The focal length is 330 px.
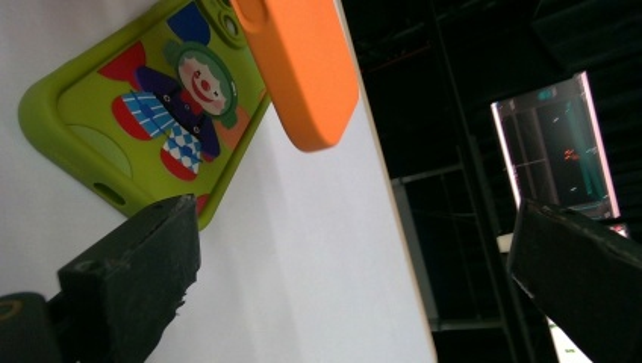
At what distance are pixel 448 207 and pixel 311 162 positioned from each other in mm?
1497

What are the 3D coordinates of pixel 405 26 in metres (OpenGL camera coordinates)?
(0.406, 0.753, -1.591)

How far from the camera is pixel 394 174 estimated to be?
1.666m

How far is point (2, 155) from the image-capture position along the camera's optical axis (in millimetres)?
97

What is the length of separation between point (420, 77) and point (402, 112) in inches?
8.70

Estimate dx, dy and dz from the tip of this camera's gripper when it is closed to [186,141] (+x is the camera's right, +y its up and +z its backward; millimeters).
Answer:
(-68, 24, -33)

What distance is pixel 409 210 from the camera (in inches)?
65.63

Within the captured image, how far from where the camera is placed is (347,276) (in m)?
0.276

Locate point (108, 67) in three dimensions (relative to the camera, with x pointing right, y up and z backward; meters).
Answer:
(-0.079, 0.042, -0.121)

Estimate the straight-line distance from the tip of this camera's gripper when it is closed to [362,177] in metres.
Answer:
0.255

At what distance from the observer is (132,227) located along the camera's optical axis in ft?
0.216

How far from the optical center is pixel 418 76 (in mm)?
1556

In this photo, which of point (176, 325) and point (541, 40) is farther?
point (541, 40)

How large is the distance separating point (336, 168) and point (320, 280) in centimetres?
11.2

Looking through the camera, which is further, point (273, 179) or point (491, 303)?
point (491, 303)

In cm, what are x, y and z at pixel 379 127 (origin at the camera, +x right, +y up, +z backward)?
(26.1, 24.2, -148.6)

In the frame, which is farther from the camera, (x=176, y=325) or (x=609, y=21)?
(x=609, y=21)

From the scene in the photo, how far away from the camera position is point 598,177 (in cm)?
120.3

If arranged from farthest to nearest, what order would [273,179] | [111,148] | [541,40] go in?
[541,40] > [273,179] > [111,148]

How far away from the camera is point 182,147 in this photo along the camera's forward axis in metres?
0.142

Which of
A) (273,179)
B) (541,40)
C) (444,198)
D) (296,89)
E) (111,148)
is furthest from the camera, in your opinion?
(444,198)

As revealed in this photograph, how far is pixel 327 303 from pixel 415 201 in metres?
1.496

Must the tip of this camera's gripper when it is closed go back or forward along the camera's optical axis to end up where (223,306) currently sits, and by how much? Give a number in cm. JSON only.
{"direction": "forward", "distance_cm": 4.3}

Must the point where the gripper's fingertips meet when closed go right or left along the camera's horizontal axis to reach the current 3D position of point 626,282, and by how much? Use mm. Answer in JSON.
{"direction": "right", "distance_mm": 47}

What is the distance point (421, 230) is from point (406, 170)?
32.8cm

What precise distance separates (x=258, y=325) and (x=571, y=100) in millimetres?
1413

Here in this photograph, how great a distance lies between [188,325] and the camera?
137 millimetres
